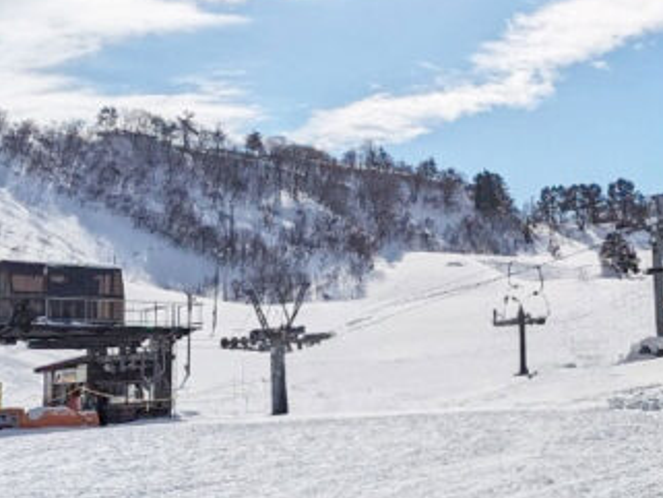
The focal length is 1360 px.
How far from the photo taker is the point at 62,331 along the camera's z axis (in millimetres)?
42086

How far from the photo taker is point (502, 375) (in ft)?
169

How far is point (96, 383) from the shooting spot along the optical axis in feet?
147

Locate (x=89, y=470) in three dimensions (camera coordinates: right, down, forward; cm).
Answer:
(-291, 271, 1806)

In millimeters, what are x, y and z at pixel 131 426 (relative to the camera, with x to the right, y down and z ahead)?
(-4244, 3838, 31612)

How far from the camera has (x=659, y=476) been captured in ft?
39.2

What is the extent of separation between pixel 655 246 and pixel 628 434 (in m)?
38.4

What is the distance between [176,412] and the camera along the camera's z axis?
48711 millimetres

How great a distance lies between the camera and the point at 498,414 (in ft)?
82.0

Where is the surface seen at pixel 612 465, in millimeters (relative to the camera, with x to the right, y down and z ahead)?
(2726, 2112, 13181)

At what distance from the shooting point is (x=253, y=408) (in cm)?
5155

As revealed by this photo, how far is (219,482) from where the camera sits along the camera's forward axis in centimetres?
1495

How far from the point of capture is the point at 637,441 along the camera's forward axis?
1605 cm

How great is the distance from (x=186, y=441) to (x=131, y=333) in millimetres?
21481
